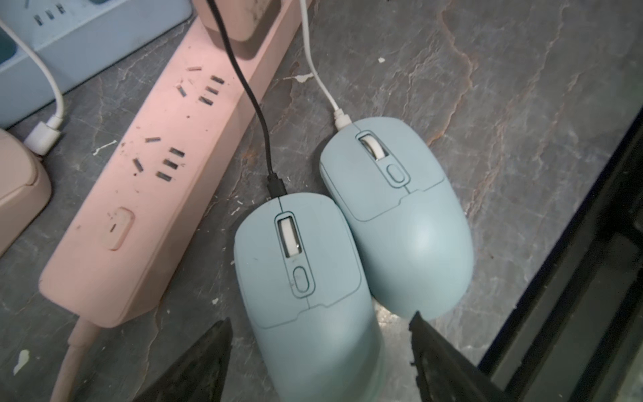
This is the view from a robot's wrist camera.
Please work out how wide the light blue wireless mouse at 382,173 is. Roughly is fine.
Roughly 5cm.

